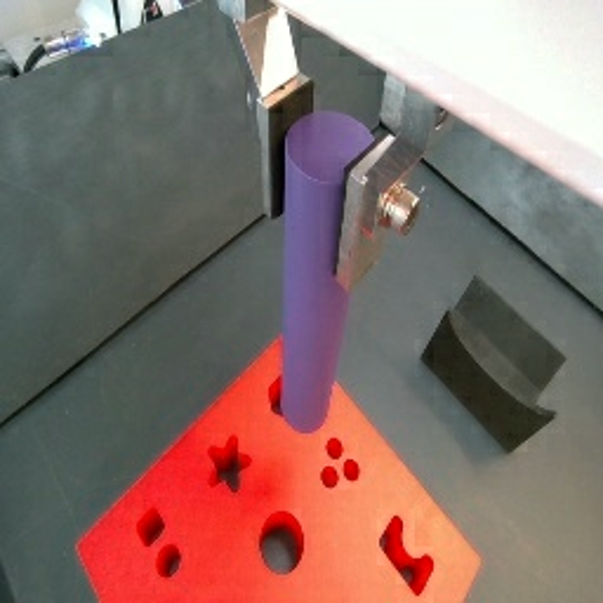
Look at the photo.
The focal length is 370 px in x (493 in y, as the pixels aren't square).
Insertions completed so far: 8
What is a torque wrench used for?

It is used to tighten a bolt or nut to a specific torque.

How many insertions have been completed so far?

8 insertions have been completed so far.

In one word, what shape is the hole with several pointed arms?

Star

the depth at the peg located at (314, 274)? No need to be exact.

0.16 metres

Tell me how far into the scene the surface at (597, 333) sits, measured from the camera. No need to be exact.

0.48 metres

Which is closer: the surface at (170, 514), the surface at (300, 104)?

the surface at (300, 104)

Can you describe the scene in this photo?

A metal gripper holds a purple cylinder upright over a red board with holes of various shapes, including a star and circles. A dark block with a curved cutout lies on the grey surface to the right. Grey panels stand around the work area.

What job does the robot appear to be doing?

Inserting a peg into a hole

